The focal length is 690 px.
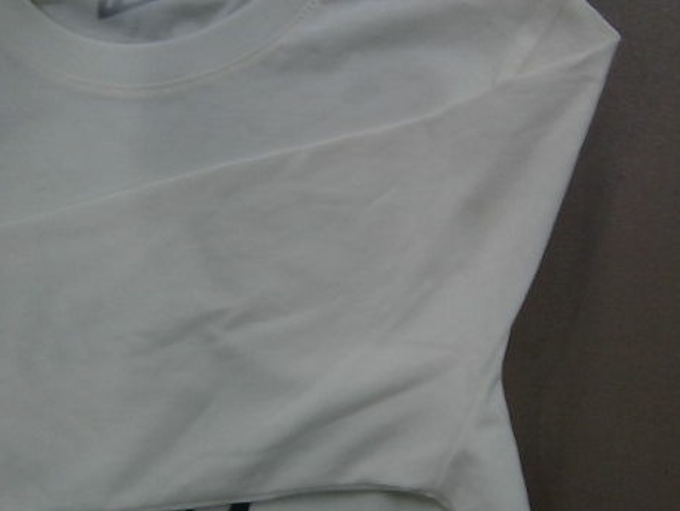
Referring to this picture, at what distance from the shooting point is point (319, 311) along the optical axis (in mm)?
312

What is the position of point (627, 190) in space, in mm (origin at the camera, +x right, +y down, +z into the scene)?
(129, -29, 299)

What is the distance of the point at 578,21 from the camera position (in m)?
0.308

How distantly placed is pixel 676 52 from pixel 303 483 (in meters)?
0.255

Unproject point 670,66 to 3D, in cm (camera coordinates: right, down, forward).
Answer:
(15.0, -8.6, 30.3)

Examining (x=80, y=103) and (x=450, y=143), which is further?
(x=80, y=103)

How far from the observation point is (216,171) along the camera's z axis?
0.329 metres

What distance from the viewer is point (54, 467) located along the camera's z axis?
32.0 centimetres

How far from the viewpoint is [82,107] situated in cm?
34.3

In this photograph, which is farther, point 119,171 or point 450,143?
point 119,171

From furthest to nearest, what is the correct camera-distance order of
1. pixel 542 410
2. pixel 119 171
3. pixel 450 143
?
pixel 119 171 → pixel 450 143 → pixel 542 410

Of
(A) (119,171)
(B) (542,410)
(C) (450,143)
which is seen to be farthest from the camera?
(A) (119,171)

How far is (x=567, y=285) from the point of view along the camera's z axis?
0.298 meters

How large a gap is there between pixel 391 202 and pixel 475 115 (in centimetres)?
5.6

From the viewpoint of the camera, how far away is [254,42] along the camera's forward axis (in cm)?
33.4

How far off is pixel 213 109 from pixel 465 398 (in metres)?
0.179

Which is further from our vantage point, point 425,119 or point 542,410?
point 425,119

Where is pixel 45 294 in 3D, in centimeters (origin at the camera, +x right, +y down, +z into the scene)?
(-13.8, 1.9, 33.3)

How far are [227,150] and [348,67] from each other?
0.227 ft

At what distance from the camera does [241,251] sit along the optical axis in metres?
0.322

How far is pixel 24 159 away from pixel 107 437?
140 millimetres

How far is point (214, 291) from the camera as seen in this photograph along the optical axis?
321 mm

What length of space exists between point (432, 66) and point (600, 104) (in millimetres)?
79
